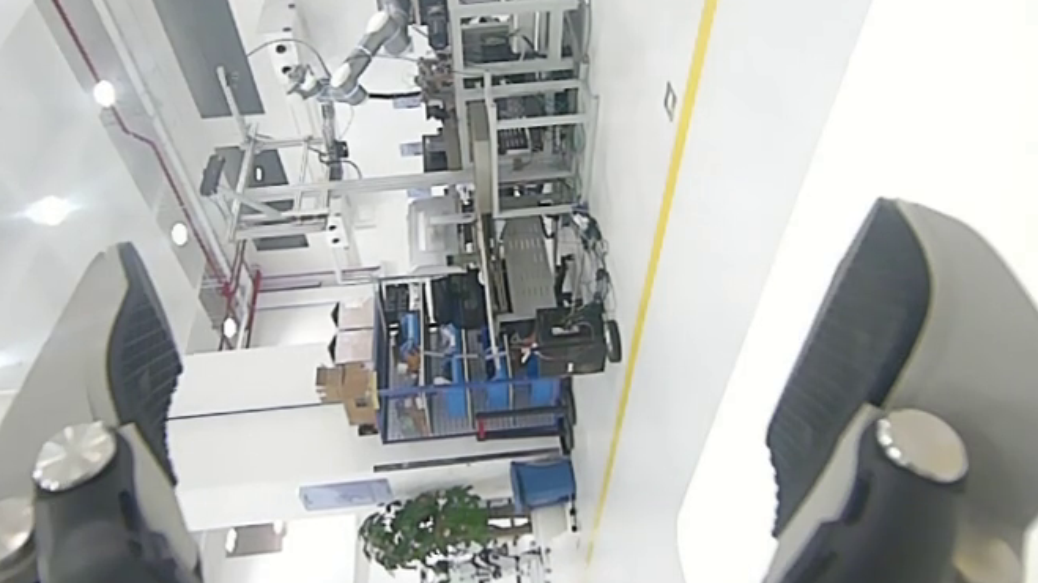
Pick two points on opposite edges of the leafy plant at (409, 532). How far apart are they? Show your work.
Real span: about 105.2 cm
Endpoints: (363, 548), (485, 506)
Span in pixels = sqrt((485 - 363)^2 + (548 - 506)^2) = 129 px
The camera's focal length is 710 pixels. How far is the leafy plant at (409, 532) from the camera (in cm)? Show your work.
Depth = focal length * real span / span in pixels = 710 * 105.2 / 129 = 579.0 cm
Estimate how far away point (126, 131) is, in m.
6.785
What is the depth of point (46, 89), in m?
5.768
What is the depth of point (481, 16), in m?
4.103
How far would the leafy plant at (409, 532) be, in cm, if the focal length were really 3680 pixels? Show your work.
Depth = focal length * real span / span in pixels = 3680 * 105.2 / 129 = 3001.1 cm
